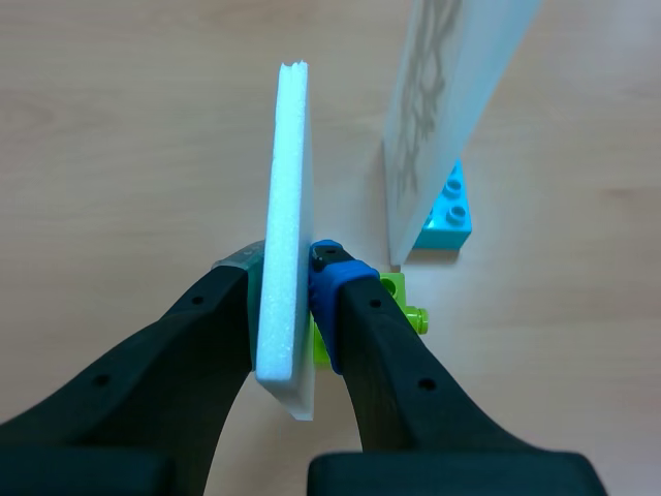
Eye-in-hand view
Query: Please tell me whether the surface at x=496, y=403 or the standing card at x=434, y=103 is farther from the camera.
Result: the surface at x=496, y=403
Query: Guess how far the flat foam leaf card at x=290, y=155 is from the lens.
Result: 9.2 cm
Query: Guess how far the surface at x=38, y=122 is from the lens.
Result: 25.0 cm
Query: i need the depth for the surface at x=294, y=447
Result: 17.8 cm
Query: Say the depth of the surface at x=54, y=203.
Result: 22.4 cm
Query: How far is it from the flat foam leaf card at x=290, y=155 over to the surface at x=294, y=447?
Result: 14.0 cm
